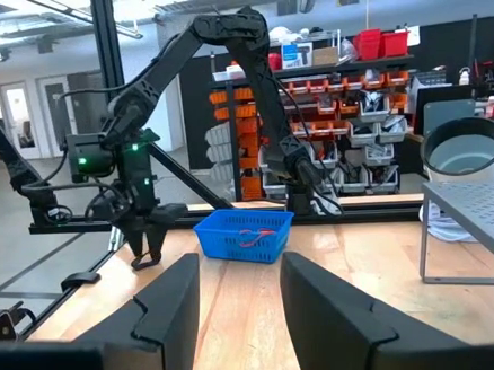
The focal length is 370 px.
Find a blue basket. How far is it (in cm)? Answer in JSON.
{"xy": [243, 243], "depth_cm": 59.9}
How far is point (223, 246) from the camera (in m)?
0.618
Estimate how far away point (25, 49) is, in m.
4.650
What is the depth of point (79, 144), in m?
0.571
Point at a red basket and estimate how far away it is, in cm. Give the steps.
Pixel: (365, 43)
Edges: (367, 29), (367, 59)
Apparent size = 59 - 29 = 30 px
True size: about 16.3 cm
Depth = focal length * true size / apparent size = 370 * 16.3 / 30 = 201.0 cm
